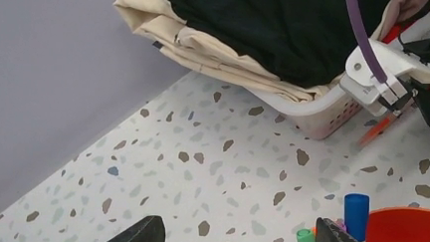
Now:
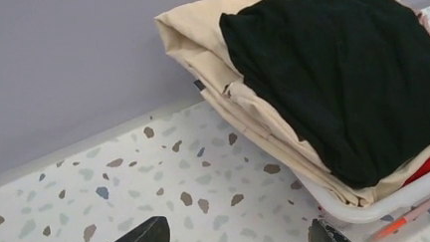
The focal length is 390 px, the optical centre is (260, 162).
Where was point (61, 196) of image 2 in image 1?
[80, 183]
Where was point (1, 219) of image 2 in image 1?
[36, 213]
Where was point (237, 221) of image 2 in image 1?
[230, 163]
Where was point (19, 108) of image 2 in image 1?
[28, 116]
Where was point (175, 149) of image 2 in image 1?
[169, 120]
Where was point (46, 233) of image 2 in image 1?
[72, 215]
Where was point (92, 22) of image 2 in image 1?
[63, 24]
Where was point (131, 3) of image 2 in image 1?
out of view
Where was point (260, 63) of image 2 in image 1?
[197, 5]
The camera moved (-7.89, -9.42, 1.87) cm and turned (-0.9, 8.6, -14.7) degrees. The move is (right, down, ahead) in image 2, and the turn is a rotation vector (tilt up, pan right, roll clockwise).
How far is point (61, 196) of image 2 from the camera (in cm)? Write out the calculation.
Same point in image 1: (80, 183)
Lens distortion: small
Corrected for the turn = (80, 183) rotated by (0.9, -8.6, 14.7) degrees = (5, 120)
Disparity in y = 120 − 196 = -76 px
Pixels from centre = 120 − 162 = -42 px
Depth = (focal length × move down − pixels from centre × move ahead) ÷ disparity = (390 × (-9.42) − (-42) × 1.87) ÷ (-76) = (-3673.8 − (-78.54)) ÷ (-76) = -3595.26 ÷ (-76) = 47.3 cm
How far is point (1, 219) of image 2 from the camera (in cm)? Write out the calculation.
Same point in image 1: (36, 213)
Lens distortion: small
Corrected for the turn = (36, 213) rotated by (0.9, -8.6, 14.7) degrees = (-55, 139)
Disparity in y = 139 − 219 = -80 px
Pixels from centre = 139 − 162 = -23 px
Depth = (focal length × move down − pixels from centre × move ahead) ÷ disparity = (390 × (-9.42) − (-23) × 1.87) ÷ (-80) = (-3673.8 − (-43.01)) ÷ (-80) = -3630.79 ÷ (-80) = 45.4 cm
